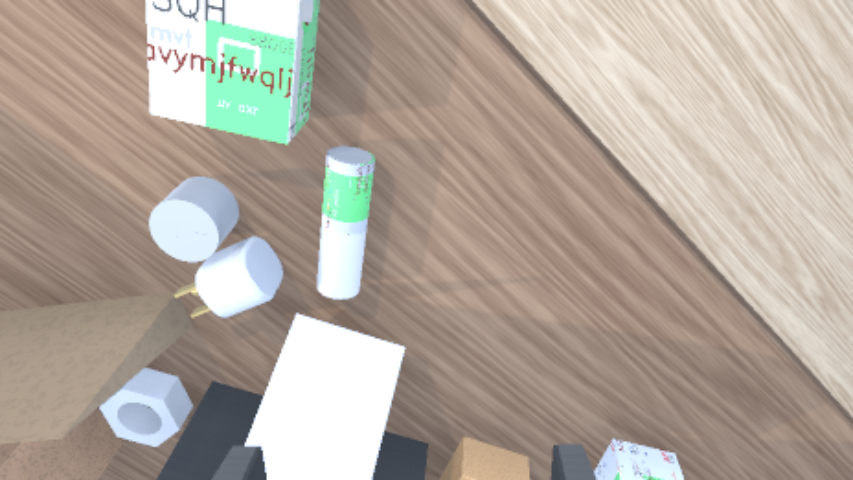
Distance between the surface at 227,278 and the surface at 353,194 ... 7 centimeters
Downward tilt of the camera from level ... 63 degrees
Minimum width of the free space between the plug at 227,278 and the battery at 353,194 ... 2 centimeters
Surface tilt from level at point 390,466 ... 90 degrees
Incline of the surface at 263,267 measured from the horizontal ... 90 degrees
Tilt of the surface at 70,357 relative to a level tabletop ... 90 degrees
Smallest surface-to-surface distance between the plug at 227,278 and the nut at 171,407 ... 7 centimeters
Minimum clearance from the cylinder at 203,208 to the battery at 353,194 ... 4 centimeters
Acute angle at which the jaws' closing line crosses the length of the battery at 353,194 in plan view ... 79 degrees
